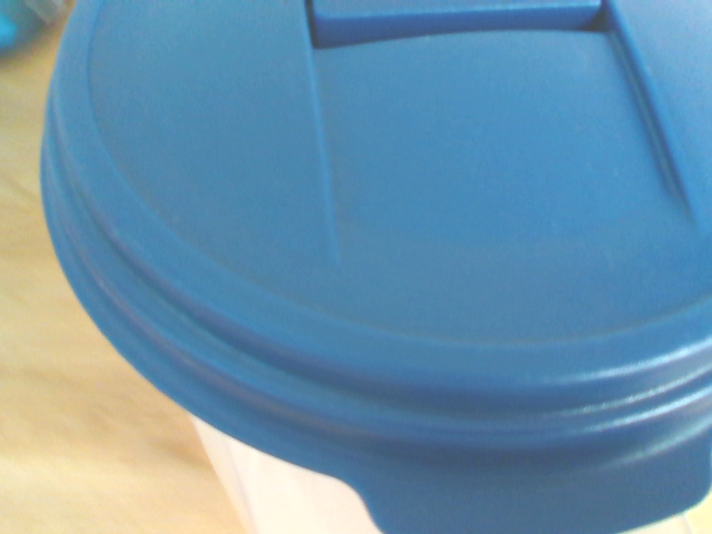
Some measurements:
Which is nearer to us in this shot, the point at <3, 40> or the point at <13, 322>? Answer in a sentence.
Of the point at <3, 40> and the point at <13, 322>, the shallower in depth is the point at <13, 322>.
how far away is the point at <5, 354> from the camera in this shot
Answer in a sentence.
The point at <5, 354> appears at a camera distance of 14.1 inches.
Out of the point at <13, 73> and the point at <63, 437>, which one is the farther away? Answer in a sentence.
Comparing the point at <63, 437> and the point at <13, 73>, the more distant object is the point at <13, 73>.
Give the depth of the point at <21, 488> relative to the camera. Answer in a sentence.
The depth of the point at <21, 488> is 12.7 inches.
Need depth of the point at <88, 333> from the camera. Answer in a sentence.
Along the camera's viewing axis, the point at <88, 333> is 14.4 inches out.
